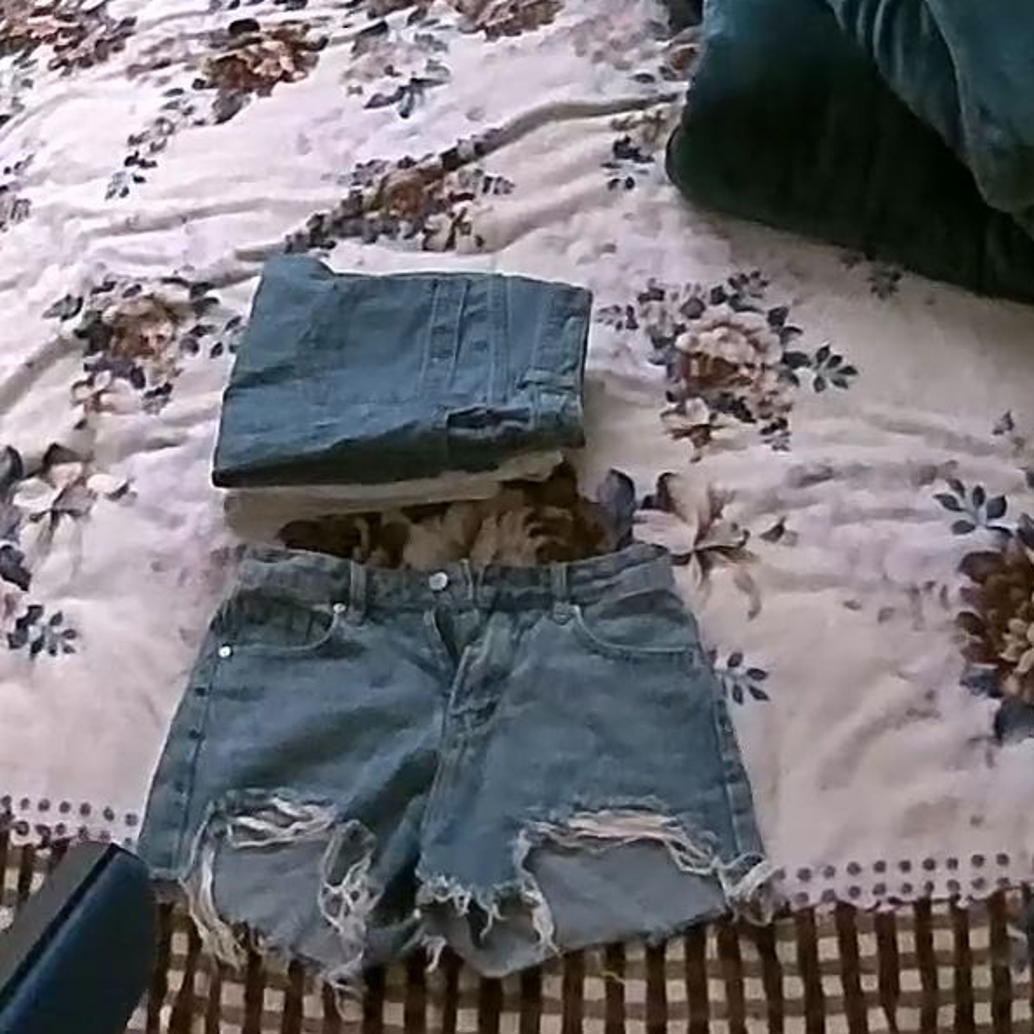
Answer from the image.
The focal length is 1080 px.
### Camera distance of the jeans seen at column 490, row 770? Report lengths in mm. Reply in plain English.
Seen from the camera, the jeans seen at column 490, row 770 lies at a depth of 427 millimeters.

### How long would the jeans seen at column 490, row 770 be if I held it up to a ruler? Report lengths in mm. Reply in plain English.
The longest side of the jeans seen at column 490, row 770 is approximately 242 millimeters.

